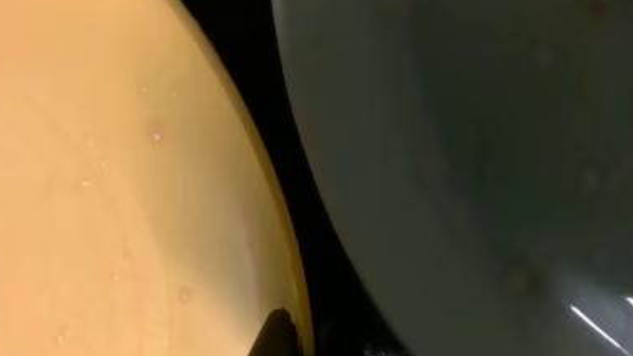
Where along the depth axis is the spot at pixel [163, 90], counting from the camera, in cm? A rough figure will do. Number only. 9
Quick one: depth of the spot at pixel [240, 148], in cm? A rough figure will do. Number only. 9
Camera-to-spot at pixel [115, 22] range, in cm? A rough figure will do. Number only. 9
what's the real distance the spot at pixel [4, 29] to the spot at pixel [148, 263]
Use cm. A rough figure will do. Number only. 5
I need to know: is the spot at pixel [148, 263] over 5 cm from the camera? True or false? True.
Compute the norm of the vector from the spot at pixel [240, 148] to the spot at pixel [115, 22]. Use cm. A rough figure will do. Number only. 3
